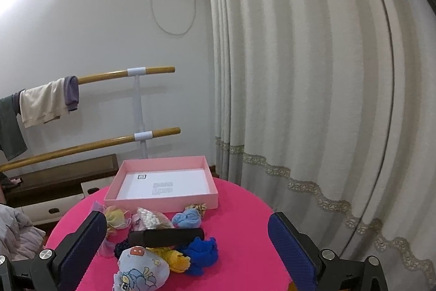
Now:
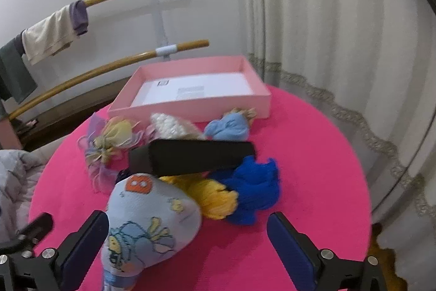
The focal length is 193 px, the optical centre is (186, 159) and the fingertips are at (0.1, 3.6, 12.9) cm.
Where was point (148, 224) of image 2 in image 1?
[142, 270]
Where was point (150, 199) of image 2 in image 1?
[143, 258]
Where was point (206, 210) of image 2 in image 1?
[172, 266]
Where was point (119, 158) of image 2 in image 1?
[115, 234]
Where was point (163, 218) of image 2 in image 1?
[150, 267]
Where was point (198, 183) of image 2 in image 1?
[167, 252]
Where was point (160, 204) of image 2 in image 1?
[148, 261]
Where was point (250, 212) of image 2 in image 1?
[199, 268]
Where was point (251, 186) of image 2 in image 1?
[198, 253]
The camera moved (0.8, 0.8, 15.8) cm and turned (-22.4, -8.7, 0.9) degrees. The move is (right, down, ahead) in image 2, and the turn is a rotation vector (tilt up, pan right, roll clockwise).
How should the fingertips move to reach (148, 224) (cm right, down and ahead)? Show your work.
In image 1: (142, 270)
Lens distortion: too large to triangulate
Depth ≈ 13.7 cm
Right of the camera ≈ -2.9 cm
Down from the camera ≈ 4.8 cm
Offset = (right, down, depth) - fingertips = (-2.9, 4.8, 13.7) - (0.1, 3.6, 12.9) = (-3.0, 1.2, 0.8) cm
Between the fingers? maybe
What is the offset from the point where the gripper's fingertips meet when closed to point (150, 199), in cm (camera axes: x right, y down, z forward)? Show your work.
In image 1: (143, 258)
Lens distortion: too large to triangulate
Depth ≈ 14.5 cm
Right of the camera = (x - centre x) × depth / focal length = (150 - 186) × 14.5 / 193 = -2.7 cm
Down from the camera = (y - centre y) × depth / focal length = (199 - 159) × 14.5 / 193 = 3.0 cm
Offset = (right, down, depth) - fingertips = (-2.7, 3.0, 14.5) - (0.1, 3.6, 12.9) = (-2.8, -0.6, 1.6) cm
Between the fingers? no
